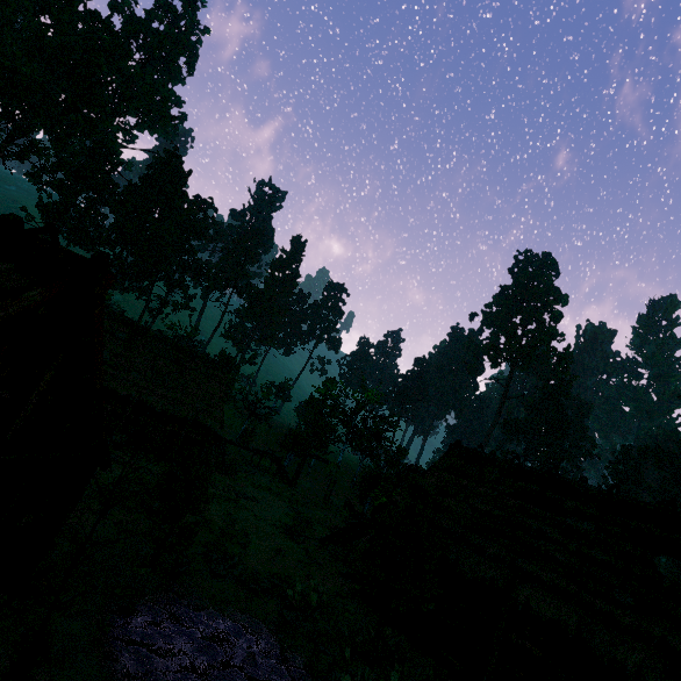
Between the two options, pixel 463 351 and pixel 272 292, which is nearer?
pixel 272 292

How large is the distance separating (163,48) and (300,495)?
69957mm

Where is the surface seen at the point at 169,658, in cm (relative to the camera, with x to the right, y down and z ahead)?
(-475, 880, 1034)

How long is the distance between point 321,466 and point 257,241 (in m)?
40.9

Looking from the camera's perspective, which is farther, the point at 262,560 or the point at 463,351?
the point at 463,351

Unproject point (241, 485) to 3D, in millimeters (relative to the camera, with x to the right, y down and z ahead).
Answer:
(-7269, 10547, 27185)

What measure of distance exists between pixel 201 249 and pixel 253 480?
58.3 m

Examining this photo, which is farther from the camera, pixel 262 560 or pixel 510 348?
pixel 510 348

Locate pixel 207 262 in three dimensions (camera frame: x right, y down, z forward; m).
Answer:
(-24.80, -14.62, 69.00)

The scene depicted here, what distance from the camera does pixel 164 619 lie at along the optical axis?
1178 cm

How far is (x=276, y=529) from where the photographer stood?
2056 centimetres

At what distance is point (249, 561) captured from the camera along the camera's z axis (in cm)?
1621

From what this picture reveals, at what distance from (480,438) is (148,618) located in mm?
73463

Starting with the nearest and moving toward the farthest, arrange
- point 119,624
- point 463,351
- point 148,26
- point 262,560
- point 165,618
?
point 119,624, point 165,618, point 262,560, point 148,26, point 463,351

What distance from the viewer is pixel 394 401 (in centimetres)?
7569

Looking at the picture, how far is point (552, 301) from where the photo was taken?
69.9 m

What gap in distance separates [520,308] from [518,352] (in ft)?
27.0

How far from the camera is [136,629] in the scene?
1097 cm

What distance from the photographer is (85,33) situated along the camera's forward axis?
42.3m

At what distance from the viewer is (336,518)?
1179 inches

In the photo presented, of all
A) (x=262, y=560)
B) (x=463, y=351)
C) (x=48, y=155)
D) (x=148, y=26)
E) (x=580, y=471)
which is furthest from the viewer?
(x=463, y=351)

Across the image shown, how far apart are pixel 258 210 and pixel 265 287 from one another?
21612mm

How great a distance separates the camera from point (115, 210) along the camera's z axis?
4840cm
